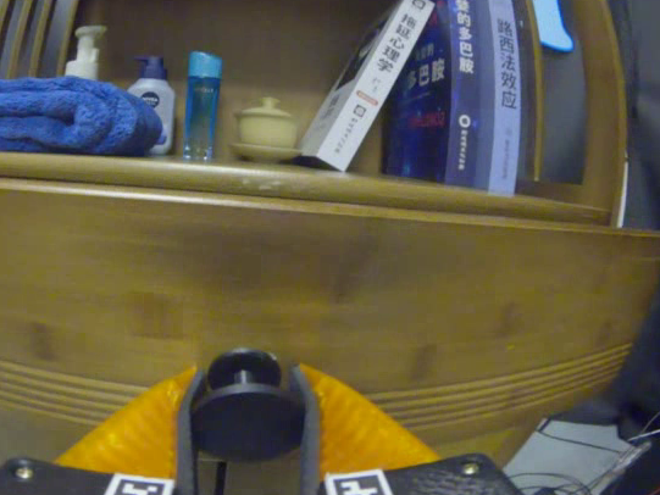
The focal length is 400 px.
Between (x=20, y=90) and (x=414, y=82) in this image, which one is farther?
(x=414, y=82)

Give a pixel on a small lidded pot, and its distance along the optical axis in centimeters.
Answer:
(266, 124), 42.1 centimeters

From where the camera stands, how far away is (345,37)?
1.722ft

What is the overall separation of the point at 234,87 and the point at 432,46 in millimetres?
277

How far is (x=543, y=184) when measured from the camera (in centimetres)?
33.6

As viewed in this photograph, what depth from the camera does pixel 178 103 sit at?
0.483m

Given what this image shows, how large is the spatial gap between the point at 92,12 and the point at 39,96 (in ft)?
1.261

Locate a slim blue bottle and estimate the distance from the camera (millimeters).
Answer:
(203, 103), 418 millimeters

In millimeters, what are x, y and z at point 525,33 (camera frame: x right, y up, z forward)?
(224, 248, 331)

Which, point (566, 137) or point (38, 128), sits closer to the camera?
point (38, 128)

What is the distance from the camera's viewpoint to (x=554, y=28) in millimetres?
653

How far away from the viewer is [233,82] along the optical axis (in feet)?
1.647

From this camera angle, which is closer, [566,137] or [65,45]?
[65,45]

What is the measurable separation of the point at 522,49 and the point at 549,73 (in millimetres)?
460

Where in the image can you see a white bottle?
(154, 98)

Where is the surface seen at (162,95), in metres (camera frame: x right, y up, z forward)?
(-0.193, 0.209, 0.415)

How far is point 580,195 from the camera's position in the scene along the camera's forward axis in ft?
0.935

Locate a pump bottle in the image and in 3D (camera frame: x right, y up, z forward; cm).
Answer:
[88, 53], at (-28.6, 27.7, 37.0)

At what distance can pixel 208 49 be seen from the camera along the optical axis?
1.576ft

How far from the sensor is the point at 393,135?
1.673ft

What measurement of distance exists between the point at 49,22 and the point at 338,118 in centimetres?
39.1
